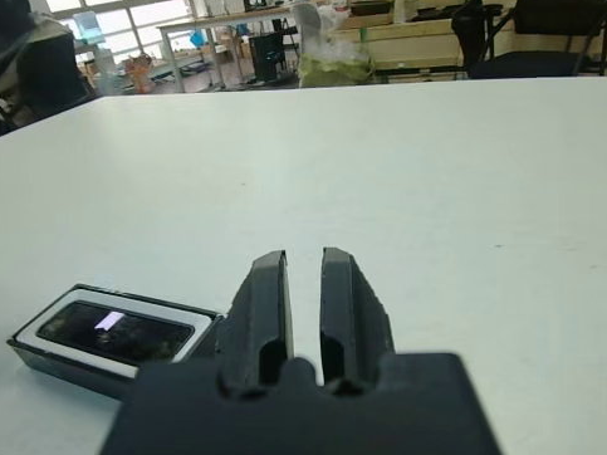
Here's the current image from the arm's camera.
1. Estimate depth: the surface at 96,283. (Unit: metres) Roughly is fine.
0.26 m.
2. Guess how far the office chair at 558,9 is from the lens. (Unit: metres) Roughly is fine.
2.01 m.
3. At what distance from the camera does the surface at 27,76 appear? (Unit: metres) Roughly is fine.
1.92 m.
